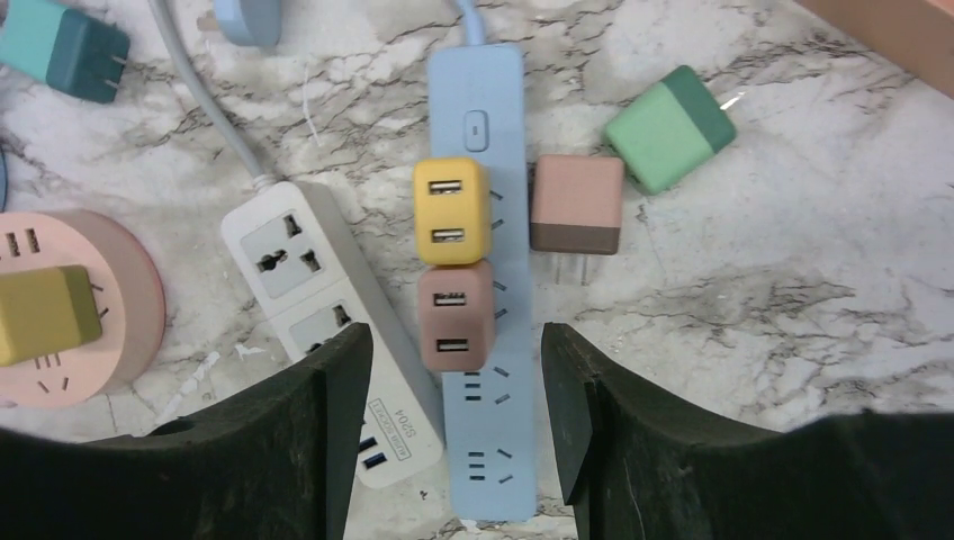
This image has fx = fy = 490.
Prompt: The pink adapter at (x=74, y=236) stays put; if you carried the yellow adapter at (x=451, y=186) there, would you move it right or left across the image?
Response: Left.

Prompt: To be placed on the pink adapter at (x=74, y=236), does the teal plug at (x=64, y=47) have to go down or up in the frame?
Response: Down.

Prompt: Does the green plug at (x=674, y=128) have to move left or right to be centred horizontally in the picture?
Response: Left.

